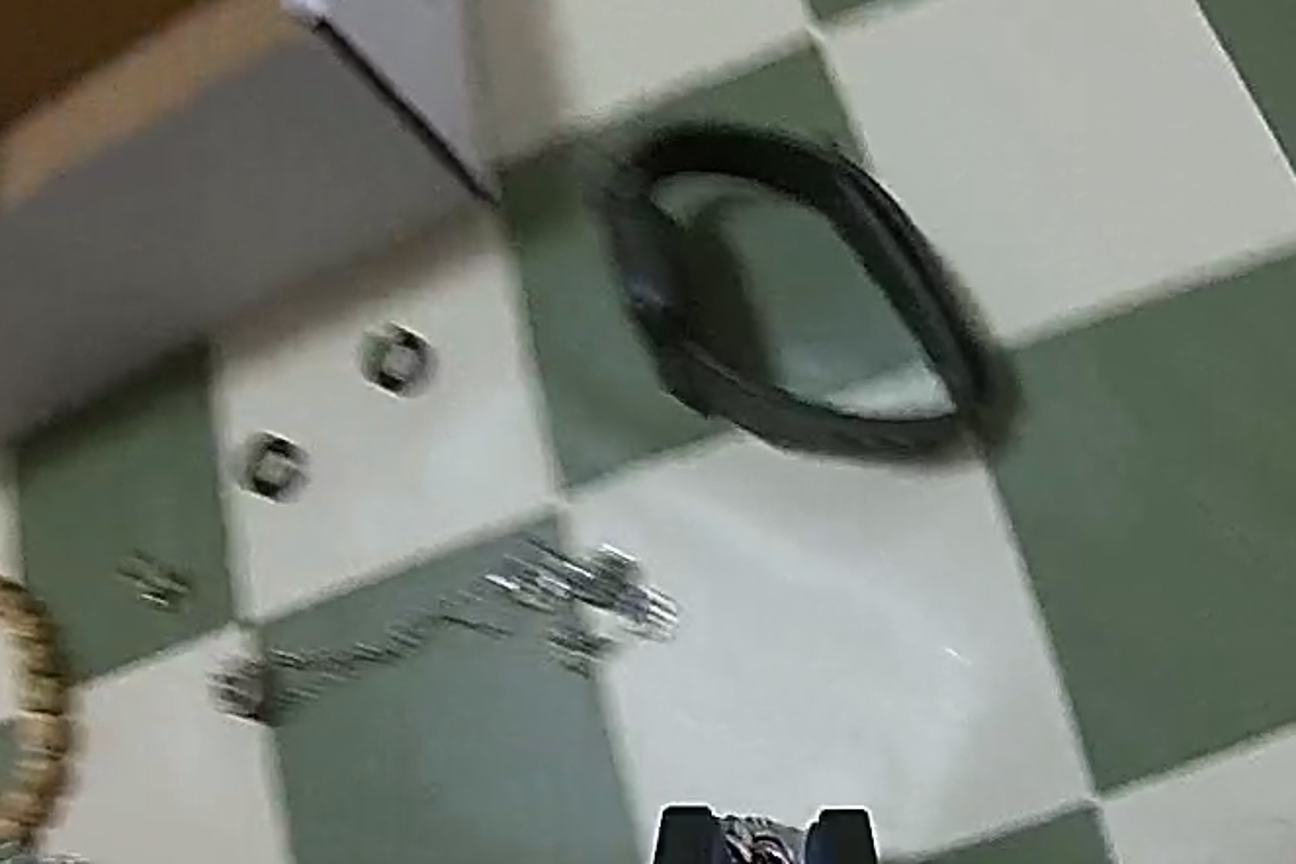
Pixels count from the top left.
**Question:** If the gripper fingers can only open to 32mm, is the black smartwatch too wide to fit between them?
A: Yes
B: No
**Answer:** A

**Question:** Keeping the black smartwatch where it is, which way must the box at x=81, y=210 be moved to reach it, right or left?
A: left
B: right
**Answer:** B

